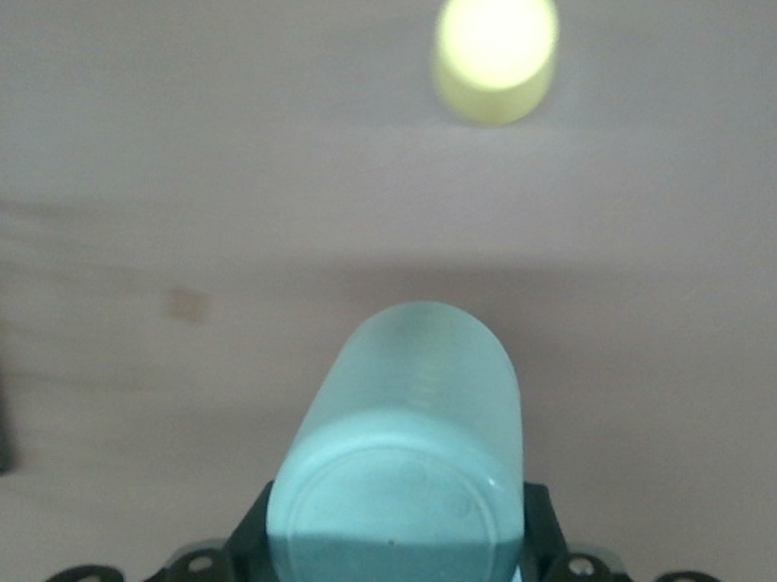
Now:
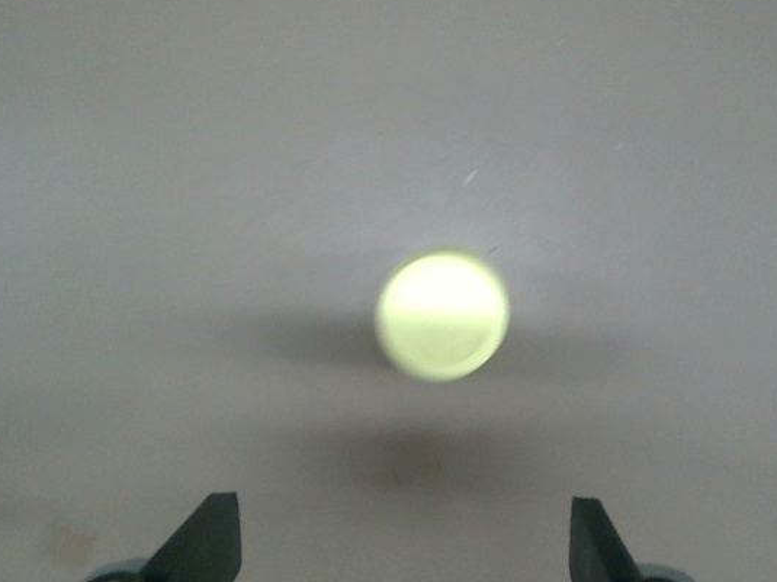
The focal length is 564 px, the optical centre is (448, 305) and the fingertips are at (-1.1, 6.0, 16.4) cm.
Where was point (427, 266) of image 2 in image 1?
out of view
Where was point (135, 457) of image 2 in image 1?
[233, 223]
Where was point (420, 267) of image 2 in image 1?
out of view
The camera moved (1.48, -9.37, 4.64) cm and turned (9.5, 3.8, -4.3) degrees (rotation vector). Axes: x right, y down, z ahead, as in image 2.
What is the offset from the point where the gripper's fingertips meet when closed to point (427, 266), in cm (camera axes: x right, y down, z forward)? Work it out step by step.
In image 1: out of view, so can't triangulate
Estimated depth ≈ 25.3 cm
Right of the camera = (x − centre x) × depth ÷ focal length = (427 − 448) × 25.3 ÷ 564 = -0.9 cm
Down from the camera = (y − centre y) × depth ÷ focal length = (266 − 305) × 25.3 ÷ 564 = -1.7 cm
From the fingertips = (right, down, depth) − fingertips = (-0.9, -1.7, 25.3) − (-1.1, 6.0, 16.4) = (0.2, -7.7, 8.9) cm
Between the fingers? no
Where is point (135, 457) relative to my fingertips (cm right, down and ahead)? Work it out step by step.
In image 1: (233, 223)
Lens distortion: small
Corrected for the turn = (233, 223) rotated by (-9.5, -3.8, 4.3) degrees = (195, 299)
Parallax in y = 299 − 457 = -158 px
Pixels from centre = 299 − 305 = -6 px
Depth = (focal length × move down − pixels from centre × move ahead) ÷ parallax = (564 × (-9.37) − (-6) × 4.64) ÷ (-158) = (-5284.68 − (-27.84)) ÷ (-158) = -5256.84 ÷ (-158) = 33.3 cm
Right of the camera ≈ -18.7 cm
Down from the camera ≈ 9.1 cm
From the fingertips = (right, down, depth) − fingertips = (-18.7, 9.1, 33.3) − (-1.1, 6.0, 16.4) = (-17.6, 3.1, 16.9) cm
Between the fingers? no
